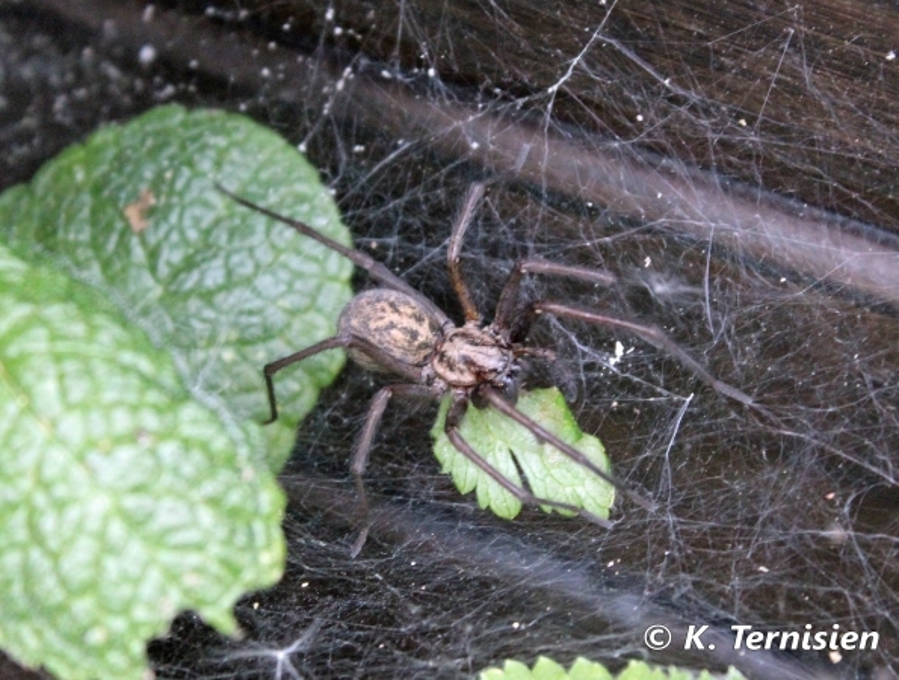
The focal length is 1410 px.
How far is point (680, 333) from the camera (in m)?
0.122
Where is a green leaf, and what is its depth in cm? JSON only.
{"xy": [526, 457], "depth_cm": 12.3}
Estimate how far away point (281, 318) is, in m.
0.132
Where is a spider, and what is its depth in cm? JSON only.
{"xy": [460, 351], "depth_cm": 13.1}
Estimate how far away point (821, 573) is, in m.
0.119
